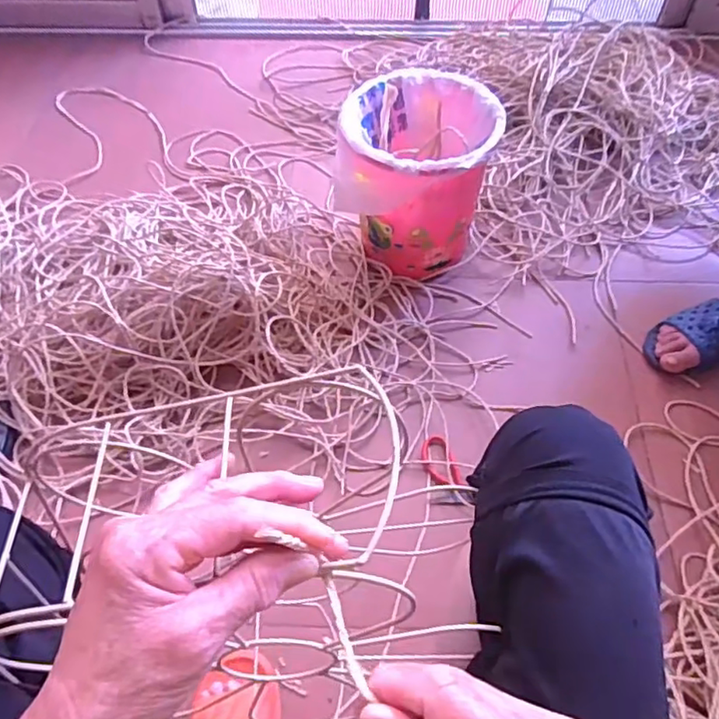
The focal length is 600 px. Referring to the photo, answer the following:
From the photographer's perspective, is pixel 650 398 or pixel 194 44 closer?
pixel 650 398

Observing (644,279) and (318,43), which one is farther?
(318,43)

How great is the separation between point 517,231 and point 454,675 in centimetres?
96.1

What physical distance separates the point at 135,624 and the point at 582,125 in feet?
3.94

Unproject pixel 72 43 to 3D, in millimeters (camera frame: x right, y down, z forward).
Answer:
(-698, -768, 1499)

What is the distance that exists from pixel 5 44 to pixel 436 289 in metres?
1.28

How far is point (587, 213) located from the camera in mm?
1118

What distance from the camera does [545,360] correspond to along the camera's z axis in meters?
0.97

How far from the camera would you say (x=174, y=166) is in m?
1.24

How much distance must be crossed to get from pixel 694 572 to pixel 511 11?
126.5cm

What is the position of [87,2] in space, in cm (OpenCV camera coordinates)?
(-62.6, -82.2, 141.9)

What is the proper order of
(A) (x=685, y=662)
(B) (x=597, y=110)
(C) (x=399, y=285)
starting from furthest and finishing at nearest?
(B) (x=597, y=110) > (C) (x=399, y=285) > (A) (x=685, y=662)

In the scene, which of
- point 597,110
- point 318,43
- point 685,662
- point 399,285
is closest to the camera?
point 685,662

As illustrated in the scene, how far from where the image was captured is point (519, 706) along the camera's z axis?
231 millimetres

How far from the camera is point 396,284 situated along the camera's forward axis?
1.05m

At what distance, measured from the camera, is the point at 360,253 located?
109.6cm

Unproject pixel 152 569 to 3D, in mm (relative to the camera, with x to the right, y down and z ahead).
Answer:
(-79, 80, 229)

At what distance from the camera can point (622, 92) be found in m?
1.12

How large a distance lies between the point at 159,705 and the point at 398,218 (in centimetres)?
83.6

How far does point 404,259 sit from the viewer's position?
1017mm

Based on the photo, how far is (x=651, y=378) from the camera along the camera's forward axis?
936 mm

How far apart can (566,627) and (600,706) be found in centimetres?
4.4

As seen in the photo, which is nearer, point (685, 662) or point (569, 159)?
point (685, 662)
